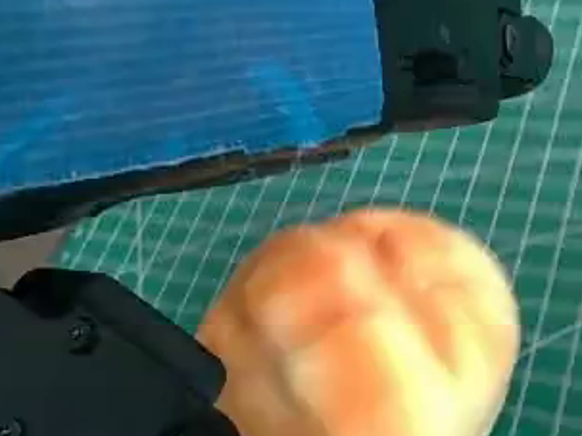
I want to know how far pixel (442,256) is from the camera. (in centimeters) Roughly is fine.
16
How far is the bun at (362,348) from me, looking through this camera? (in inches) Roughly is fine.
6
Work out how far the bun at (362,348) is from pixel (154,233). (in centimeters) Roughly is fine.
13
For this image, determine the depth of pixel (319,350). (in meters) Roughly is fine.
0.15
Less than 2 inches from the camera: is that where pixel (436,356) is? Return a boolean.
false
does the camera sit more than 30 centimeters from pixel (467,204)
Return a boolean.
false
